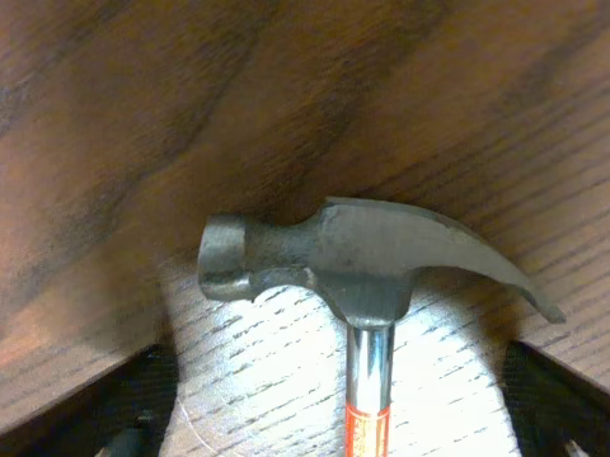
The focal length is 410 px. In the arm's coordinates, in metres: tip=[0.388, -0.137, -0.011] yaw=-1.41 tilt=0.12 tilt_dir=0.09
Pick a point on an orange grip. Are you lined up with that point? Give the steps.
Orange grip: pixel (367, 425)
Going straight down, the gripper lands at: (330, 371)
Error right in the picture ≈ 0.008 m
Error up in the picture ≈ -0.005 m
Picture right, in the arm's axes = (cos(yaw), sin(yaw)) = (cos(-1.41), sin(-1.41)) = (0.160, -0.987)
Picture up, in the arm's axes = (-sin(yaw), cos(yaw)) = (0.987, 0.160)
Move = error right * picture right + error up * picture up = 0.008 * (0.160, -0.987) + (-0.005) * (0.987, 0.160) = (-0.004, -0.009) m
Goal = tip + move = (0.388, -0.137) + (-0.004, -0.009) = (0.384, -0.146) m
Distance to move = sqrt((-0.004)^2 + (-0.009)^2) = 0.010 m
Lined up (within 0.02 m)? 0.010 < 0.02, so yes
